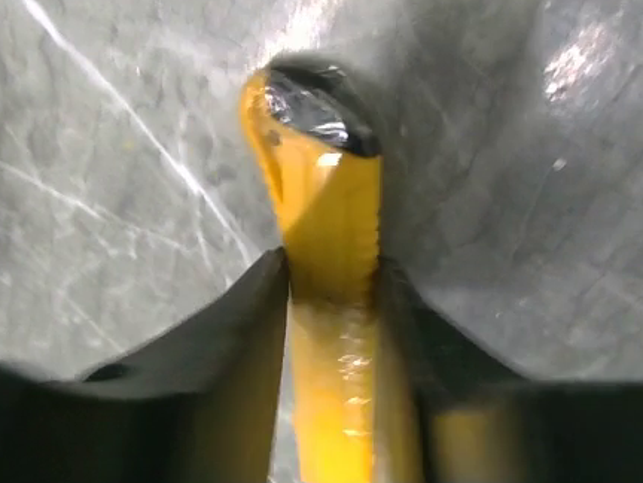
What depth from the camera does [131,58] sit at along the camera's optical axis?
0.141 metres

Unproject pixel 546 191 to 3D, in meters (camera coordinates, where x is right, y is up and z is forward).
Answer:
(0.052, 0.011, 0.131)

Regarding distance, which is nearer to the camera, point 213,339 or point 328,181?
point 213,339

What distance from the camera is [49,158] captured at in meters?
0.163

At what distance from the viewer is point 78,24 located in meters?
0.140

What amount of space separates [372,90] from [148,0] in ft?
0.183

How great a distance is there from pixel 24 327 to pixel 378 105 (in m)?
0.144

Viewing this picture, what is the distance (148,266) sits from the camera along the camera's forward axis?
0.568ft

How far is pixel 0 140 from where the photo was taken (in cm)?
16.4

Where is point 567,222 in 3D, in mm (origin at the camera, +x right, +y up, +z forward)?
(58, 4, 133)

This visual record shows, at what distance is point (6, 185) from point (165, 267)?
0.052 metres

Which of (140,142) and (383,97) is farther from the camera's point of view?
(140,142)

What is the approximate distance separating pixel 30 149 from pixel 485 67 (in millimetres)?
123

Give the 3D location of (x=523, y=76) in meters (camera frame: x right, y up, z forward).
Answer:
(0.043, 0.035, 0.119)

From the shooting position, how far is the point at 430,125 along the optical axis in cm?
13.0

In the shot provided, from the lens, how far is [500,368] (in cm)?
8.0

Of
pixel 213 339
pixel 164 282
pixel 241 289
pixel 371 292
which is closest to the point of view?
pixel 213 339

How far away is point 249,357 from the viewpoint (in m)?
0.090

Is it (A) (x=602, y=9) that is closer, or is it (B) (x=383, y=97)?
(A) (x=602, y=9)

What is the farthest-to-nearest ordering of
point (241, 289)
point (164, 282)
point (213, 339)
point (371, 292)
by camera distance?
point (164, 282) > point (371, 292) > point (241, 289) > point (213, 339)

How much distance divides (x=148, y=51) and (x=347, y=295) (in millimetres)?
75

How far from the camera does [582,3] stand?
0.109m

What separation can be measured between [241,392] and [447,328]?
0.113 feet
